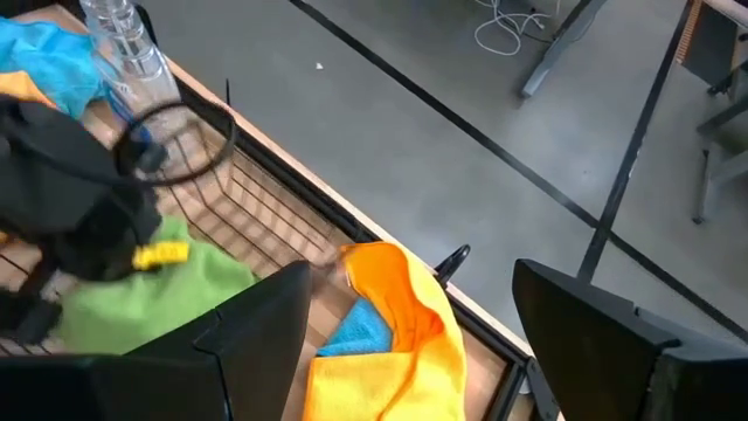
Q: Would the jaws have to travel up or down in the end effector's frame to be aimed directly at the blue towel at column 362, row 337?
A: down
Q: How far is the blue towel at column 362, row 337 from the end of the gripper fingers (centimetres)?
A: 36.3
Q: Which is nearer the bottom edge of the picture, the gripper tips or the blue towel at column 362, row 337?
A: the blue towel at column 362, row 337
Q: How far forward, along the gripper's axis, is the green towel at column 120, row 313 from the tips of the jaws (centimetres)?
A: 15.7
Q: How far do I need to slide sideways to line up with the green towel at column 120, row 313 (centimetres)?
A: 21.9 left
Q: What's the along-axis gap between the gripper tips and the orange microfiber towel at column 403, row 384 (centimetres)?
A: 22.5
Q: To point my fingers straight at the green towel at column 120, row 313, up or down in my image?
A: down
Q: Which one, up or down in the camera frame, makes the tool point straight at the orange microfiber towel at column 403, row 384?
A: down
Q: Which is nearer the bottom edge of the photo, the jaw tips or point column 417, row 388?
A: point column 417, row 388
